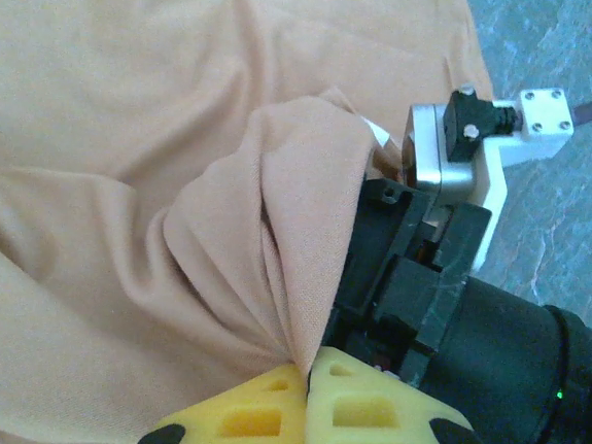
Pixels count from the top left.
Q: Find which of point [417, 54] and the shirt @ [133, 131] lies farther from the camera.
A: point [417, 54]
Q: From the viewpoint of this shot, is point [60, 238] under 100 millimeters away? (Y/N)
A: N
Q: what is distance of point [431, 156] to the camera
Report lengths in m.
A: 0.150 meters
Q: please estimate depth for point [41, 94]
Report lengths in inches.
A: 7.6 inches
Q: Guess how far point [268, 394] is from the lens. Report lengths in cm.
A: 7.3 centimeters
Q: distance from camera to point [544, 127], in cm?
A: 14.2 centimeters
